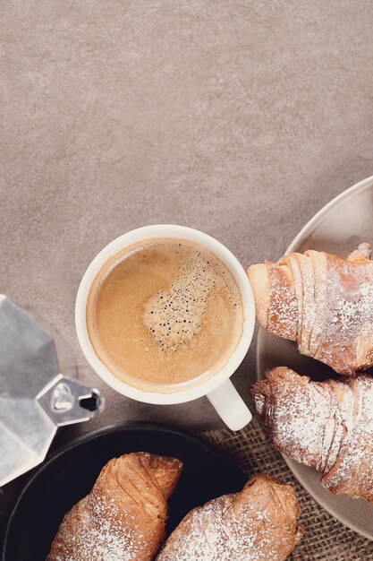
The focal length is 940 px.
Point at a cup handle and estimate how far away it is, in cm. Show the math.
Location: (230, 406)
Opposite edges: (217, 387), (243, 426)
Size in the image = sqrt((243 - 217)^2 + (426 - 387)^2) = 47 px
Physical size: about 2.3 cm
Depth = focal length * physical size / size in the image = 940 * 2.3 / 47 = 46.0 cm
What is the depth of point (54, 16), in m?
0.534
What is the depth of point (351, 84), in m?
0.539
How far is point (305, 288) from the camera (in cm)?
47.1
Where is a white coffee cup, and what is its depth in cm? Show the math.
Location: (213, 384)
Opposite edges: (116, 238), (241, 427)
Size in the image = sqrt((241 - 116)^2 + (427 - 238)^2) = 227 px
Physical size: about 11.0 cm
Depth = focal length * physical size / size in the image = 940 * 11.0 / 227 = 45.6 cm
